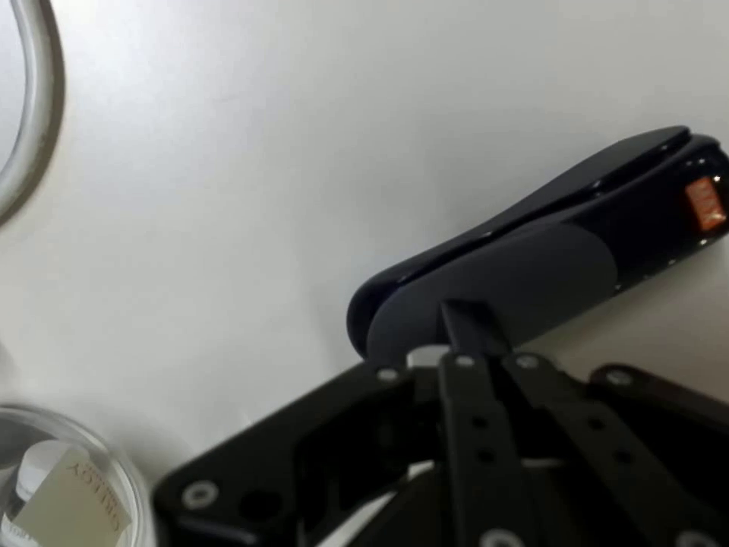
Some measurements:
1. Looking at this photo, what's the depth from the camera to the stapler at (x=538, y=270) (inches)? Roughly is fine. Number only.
6
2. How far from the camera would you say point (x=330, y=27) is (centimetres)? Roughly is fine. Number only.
19
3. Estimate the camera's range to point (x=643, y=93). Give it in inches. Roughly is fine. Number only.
8
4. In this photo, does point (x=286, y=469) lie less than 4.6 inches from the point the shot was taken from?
Yes
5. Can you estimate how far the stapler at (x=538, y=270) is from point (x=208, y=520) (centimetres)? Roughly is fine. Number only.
12
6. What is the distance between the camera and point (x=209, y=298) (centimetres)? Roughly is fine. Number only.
21
